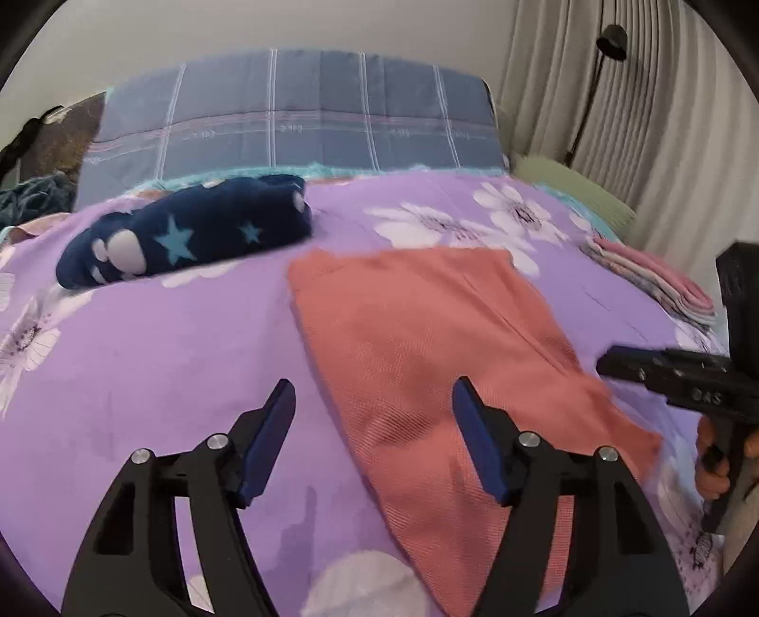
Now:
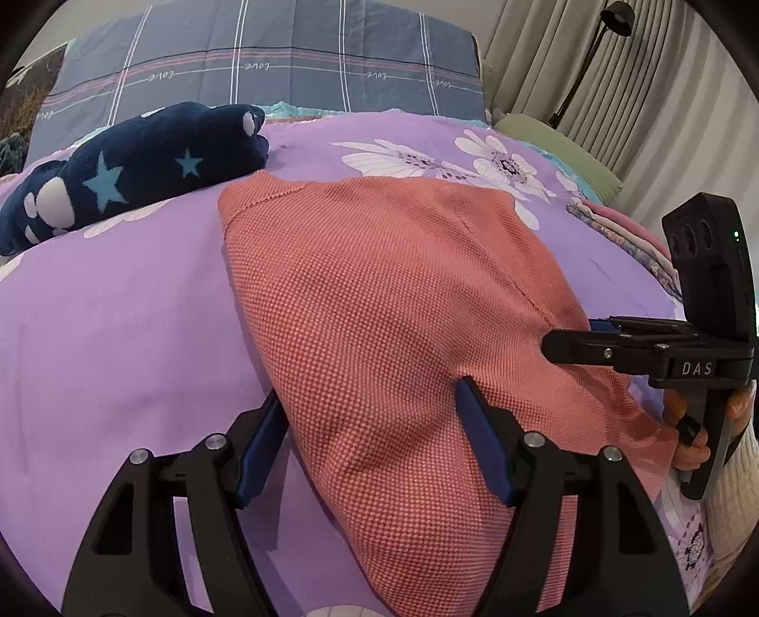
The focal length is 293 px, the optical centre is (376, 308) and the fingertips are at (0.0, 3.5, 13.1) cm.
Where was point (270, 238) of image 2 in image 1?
[328, 301]
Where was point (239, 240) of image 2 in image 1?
[307, 303]
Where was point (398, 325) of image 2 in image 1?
[416, 354]
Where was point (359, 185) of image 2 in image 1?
[388, 257]
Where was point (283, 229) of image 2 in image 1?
[337, 293]
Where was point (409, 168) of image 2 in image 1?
[429, 233]
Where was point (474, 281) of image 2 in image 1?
[473, 322]
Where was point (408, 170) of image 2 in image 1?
[428, 235]
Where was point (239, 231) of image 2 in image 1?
[306, 296]
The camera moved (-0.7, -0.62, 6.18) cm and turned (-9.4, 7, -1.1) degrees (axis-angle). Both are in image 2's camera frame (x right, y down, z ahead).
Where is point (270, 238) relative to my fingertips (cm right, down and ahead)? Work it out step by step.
Match in image 1: (328, 301)
Lens distortion: too large to triangulate
Depth: about 11.4 cm
Right of the camera: about -4.4 cm
Down from the camera: about -2.9 cm
From the fingertips = (right, down, depth) - fingertips = (-4.4, -2.9, 11.4) - (0.0, 3.5, 13.1) = (-4.4, -6.4, -1.7) cm
Between the fingers? no
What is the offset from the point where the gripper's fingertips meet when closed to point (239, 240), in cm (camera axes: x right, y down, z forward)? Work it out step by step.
Match in image 1: (307, 303)
Lens distortion: too large to triangulate
Depth: about 11.5 cm
Right of the camera: about -6.0 cm
Down from the camera: about -2.9 cm
From the fingertips = (right, down, depth) - fingertips = (-6.0, -2.9, 11.5) - (0.0, 3.5, 13.1) = (-6.0, -6.4, -1.6) cm
Between the fingers? no
